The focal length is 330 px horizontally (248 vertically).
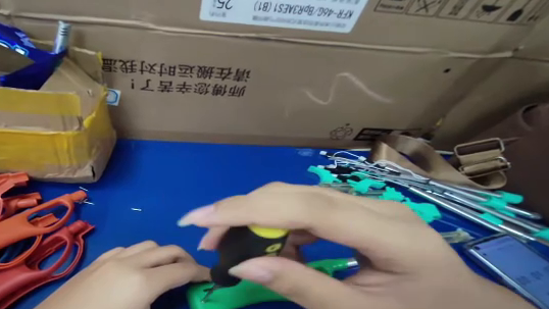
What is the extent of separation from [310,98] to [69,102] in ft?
0.913

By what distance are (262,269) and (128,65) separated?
0.314 metres

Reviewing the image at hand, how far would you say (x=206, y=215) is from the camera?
0.116 metres

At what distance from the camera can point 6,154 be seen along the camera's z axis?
0.830ft

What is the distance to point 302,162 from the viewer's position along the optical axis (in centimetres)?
46.7

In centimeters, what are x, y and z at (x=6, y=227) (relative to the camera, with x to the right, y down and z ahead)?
(-21.6, 7.6, 21.7)

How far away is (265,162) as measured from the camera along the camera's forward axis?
1.498 feet

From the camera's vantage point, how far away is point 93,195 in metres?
0.305

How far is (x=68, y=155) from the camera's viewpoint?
267 millimetres

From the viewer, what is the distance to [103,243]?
0.259 metres

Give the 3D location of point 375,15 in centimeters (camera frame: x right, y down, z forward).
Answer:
(8.4, -16.2, 36.1)

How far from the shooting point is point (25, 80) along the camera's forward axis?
226 mm

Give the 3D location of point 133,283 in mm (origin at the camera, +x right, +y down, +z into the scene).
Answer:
(-82, 101, 170)

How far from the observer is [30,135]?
24.0 centimetres
